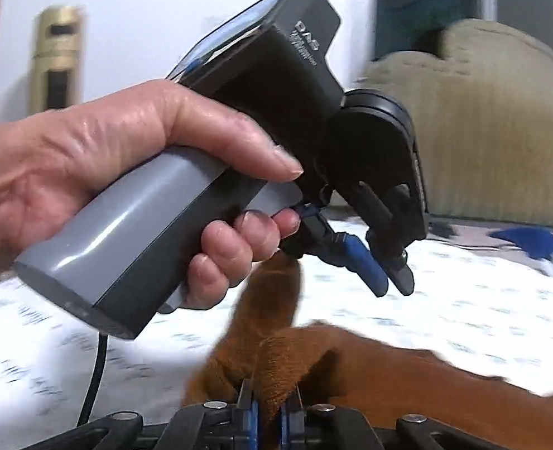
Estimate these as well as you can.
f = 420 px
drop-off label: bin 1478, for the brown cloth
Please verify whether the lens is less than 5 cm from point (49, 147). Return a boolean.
false

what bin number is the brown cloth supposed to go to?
it should go to bin 1478.

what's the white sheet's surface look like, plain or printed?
it's printed with small, faint greyish marks scattered over the white.

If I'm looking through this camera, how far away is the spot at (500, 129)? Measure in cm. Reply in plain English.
It's about 138.6 cm away.

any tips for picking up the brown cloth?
pinch a raised fold and lift it slowly so it doesn't slip or snag.

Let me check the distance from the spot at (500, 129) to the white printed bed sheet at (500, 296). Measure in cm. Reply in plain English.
About 109.1 cm, straight-line.

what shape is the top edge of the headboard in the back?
it's curved, rising in rounded steps.

